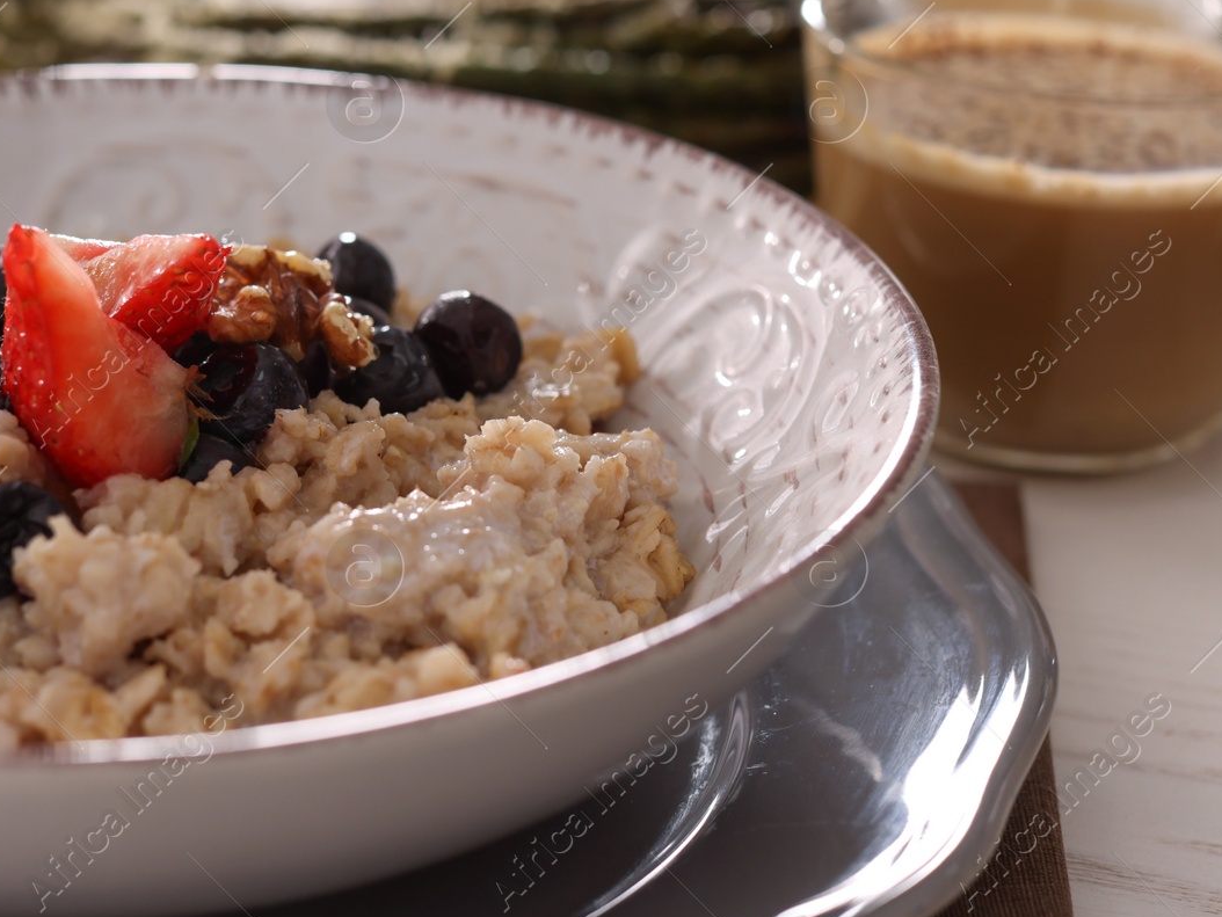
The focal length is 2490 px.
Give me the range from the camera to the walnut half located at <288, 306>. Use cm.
34.6 centimetres
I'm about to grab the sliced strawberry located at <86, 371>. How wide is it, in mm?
20 millimetres
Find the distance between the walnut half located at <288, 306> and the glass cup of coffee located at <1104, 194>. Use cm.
13.8 centimetres
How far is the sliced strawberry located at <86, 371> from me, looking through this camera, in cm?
32.8 centimetres
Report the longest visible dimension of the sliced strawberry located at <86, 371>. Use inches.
1.5 inches
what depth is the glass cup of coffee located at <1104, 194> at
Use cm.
40.2 centimetres
